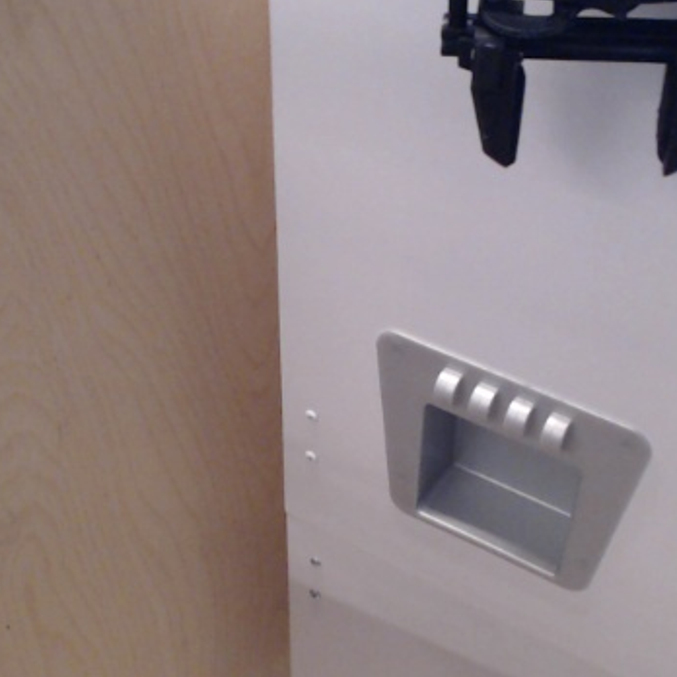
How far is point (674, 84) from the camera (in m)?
0.39
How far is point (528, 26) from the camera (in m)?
0.38
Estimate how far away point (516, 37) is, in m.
0.38
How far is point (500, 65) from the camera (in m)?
0.38
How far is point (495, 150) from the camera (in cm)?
40.5
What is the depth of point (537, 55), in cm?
38.2
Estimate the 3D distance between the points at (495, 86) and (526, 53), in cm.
1.4
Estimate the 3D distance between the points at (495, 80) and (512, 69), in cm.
0.7
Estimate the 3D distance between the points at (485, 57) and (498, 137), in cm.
3.2
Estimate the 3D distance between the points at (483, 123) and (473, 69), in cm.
2.1
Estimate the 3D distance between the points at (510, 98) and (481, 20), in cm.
2.7
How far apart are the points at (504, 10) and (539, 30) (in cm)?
1.3
